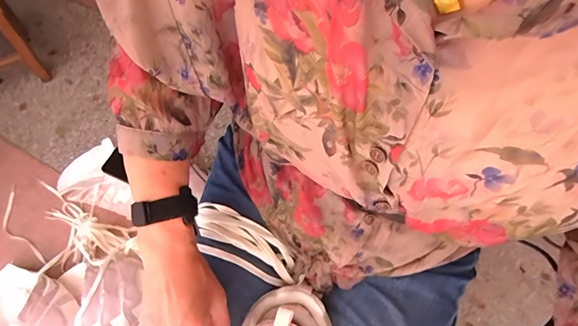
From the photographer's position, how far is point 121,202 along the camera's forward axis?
2.761 ft

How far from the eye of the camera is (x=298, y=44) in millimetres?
208

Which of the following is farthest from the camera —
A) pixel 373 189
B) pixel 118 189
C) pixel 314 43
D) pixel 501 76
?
pixel 118 189

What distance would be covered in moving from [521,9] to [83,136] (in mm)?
1113

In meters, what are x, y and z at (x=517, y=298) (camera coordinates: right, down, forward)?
(0.523, 0.312, 0.876)

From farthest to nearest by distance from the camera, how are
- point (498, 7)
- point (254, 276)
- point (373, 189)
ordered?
point (254, 276) → point (373, 189) → point (498, 7)

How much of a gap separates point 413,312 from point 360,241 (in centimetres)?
12.5

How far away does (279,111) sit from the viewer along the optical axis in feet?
0.816

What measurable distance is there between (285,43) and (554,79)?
132 millimetres

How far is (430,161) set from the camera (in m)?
0.218

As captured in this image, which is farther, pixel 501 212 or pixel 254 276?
pixel 254 276

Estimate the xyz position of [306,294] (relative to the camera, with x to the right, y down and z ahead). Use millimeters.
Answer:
(19, 153, 419)

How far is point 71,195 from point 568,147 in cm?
98.2

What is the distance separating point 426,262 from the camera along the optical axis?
1.246 ft

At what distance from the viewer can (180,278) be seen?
0.317m

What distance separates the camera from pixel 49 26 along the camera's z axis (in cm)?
123.2

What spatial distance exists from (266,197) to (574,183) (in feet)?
0.874

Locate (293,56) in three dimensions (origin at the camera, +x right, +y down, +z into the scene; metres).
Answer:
(0.002, -0.064, 0.213)

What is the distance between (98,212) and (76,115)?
36.7 centimetres

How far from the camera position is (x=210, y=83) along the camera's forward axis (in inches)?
11.74

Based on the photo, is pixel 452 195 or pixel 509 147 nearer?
pixel 509 147

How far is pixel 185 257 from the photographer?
0.325 m

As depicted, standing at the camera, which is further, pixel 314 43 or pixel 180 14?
pixel 180 14
